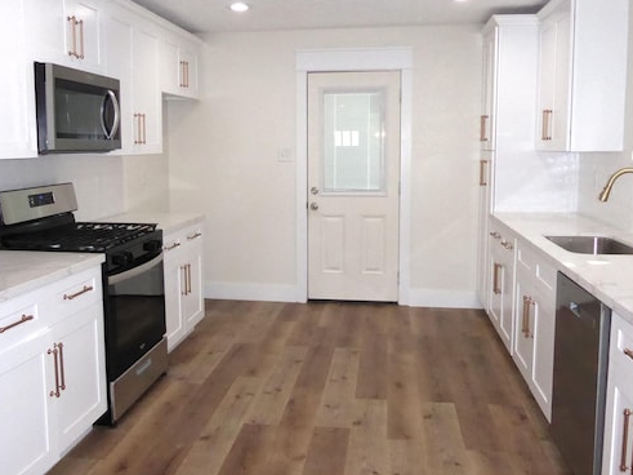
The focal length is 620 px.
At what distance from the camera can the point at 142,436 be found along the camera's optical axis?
299cm

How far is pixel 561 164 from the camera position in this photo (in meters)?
4.46

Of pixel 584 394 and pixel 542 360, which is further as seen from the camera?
pixel 542 360

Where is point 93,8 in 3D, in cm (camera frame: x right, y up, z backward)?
(-120, 123, -327)

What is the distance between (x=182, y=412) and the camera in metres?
3.27

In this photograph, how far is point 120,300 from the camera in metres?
3.05

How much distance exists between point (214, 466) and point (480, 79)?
12.0ft

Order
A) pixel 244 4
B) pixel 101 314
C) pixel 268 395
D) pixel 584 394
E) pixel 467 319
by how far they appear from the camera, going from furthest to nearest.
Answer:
pixel 467 319 → pixel 244 4 → pixel 268 395 → pixel 101 314 → pixel 584 394

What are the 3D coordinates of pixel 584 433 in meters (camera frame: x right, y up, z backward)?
(1.00, -0.73, -2.39)

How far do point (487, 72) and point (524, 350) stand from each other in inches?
89.1

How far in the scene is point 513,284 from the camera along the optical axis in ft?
12.1

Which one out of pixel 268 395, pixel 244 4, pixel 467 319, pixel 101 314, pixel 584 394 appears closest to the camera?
pixel 584 394

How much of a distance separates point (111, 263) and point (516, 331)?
2.29 meters

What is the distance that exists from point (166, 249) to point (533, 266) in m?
2.11

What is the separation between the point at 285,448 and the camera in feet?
9.58

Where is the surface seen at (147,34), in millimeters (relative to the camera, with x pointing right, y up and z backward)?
(-1107, 1331, -4009)

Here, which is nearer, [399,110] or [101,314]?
[101,314]

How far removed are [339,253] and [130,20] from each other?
8.49 feet

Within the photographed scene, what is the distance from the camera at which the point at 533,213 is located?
4.39 meters

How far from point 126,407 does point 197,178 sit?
2.67 meters

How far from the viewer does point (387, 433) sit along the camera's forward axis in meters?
3.08

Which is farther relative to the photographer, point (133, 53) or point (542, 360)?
point (133, 53)

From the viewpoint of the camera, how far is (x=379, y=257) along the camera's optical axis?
5.36 meters
